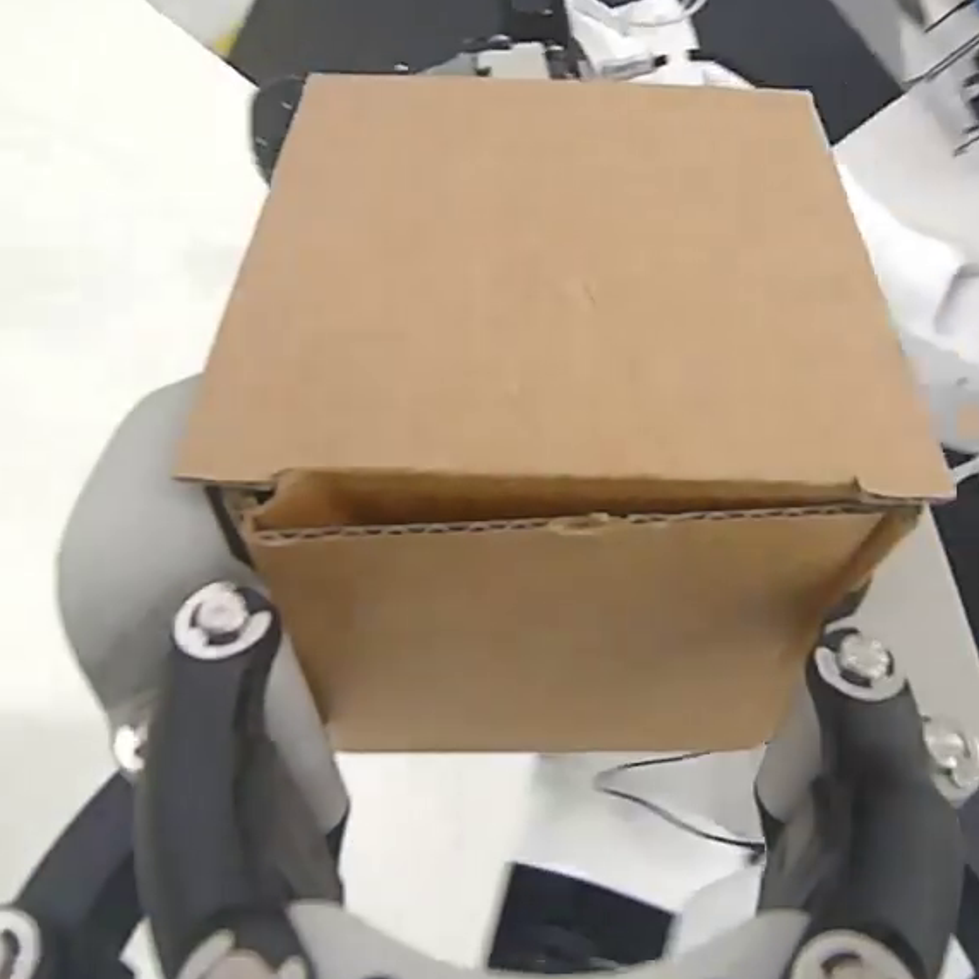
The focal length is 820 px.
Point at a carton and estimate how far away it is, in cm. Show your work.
Location: (559, 391)
Edge pixels: (192, 414), (926, 414)
Apparent span = 926 - 192 = 734 px
Actual span ≈ 8.4 cm
Distance from the camera = focal length × actual span / apparent span = 820 × 8.4 / 734 = 9.4 cm
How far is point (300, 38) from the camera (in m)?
1.214
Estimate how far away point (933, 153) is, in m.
4.669
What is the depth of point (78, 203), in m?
0.507
